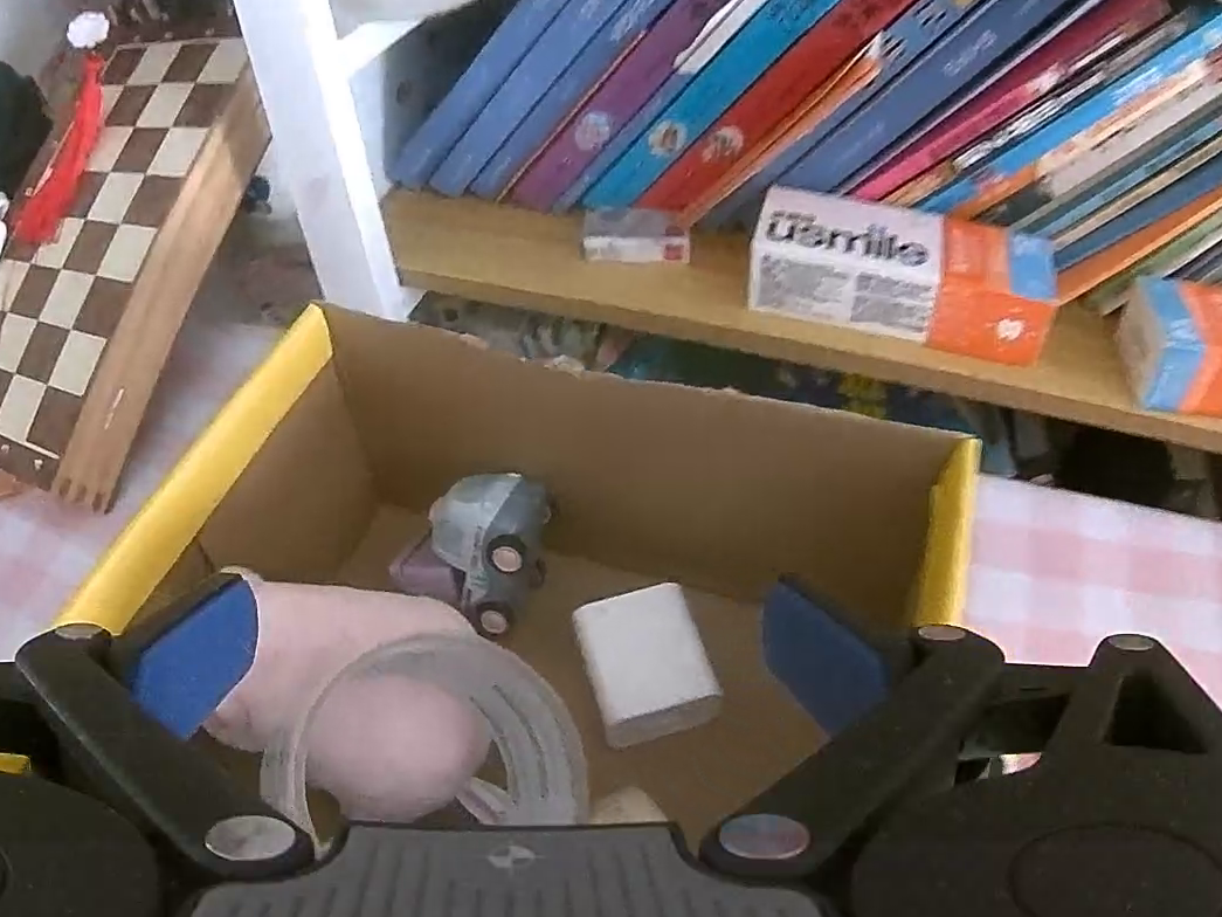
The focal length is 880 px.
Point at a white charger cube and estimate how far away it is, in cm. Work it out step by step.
Location: (648, 667)
Opposite edges: (590, 680), (703, 646)
Span in the image = √((703 − 590)² + (680 − 646)²) = 118 px
True span ≈ 4.2 cm
Depth = focal length × true span ÷ span in the image = 880 × 4.2 ÷ 118 = 31.3 cm
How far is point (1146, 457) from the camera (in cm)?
42.9
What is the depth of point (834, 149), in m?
0.39
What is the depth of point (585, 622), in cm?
31.4
